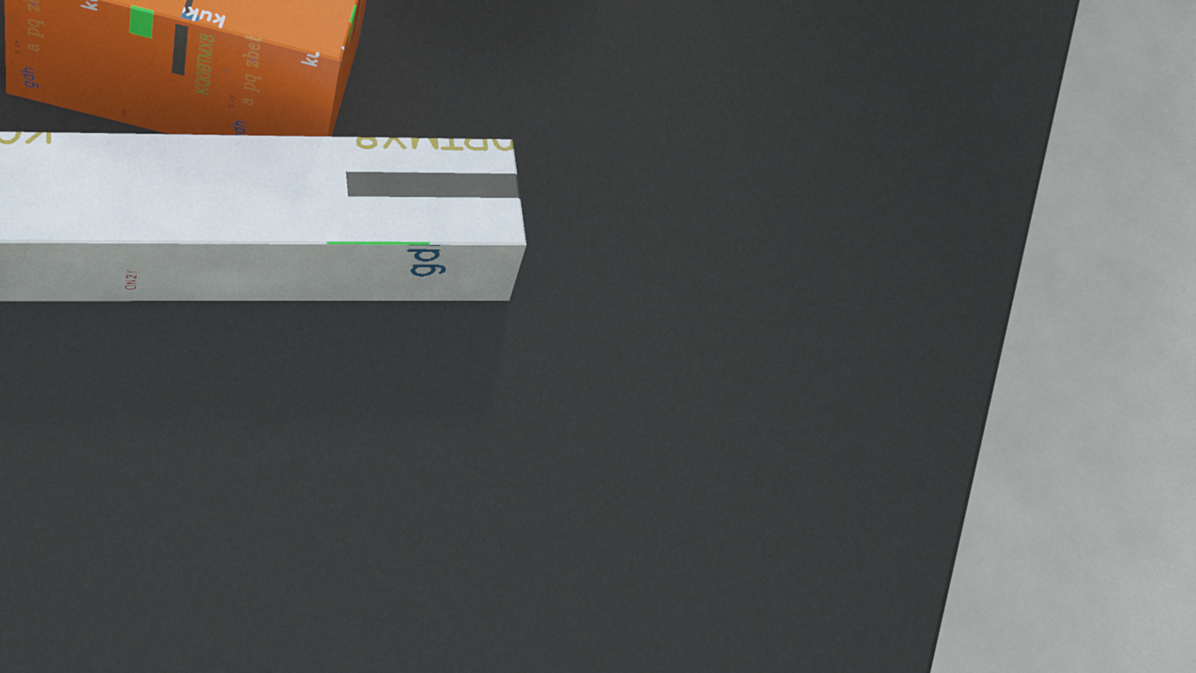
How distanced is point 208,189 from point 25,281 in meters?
0.07

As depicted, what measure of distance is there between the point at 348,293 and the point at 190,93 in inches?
3.67

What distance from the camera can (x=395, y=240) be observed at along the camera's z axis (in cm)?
84.0

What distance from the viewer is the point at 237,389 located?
84.0cm

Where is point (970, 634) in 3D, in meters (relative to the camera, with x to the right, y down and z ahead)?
(0.244, 0.196, 1.559)

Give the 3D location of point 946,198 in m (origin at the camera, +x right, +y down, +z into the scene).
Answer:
(0.139, -0.055, 0.949)

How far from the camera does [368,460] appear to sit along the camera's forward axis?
2.740 feet

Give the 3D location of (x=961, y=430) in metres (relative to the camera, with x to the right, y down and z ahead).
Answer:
(0.136, 0.035, 0.892)

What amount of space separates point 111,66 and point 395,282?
0.424ft

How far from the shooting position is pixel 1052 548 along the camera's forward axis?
1606mm

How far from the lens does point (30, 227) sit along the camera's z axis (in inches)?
32.00

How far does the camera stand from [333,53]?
2.754 feet

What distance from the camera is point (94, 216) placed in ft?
2.69

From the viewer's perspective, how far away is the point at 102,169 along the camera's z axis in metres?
0.83

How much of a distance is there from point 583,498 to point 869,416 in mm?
118

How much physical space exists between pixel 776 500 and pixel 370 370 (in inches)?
6.04

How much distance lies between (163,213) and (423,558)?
0.15 meters

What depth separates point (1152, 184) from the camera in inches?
70.68

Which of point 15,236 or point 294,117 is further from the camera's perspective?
point 294,117
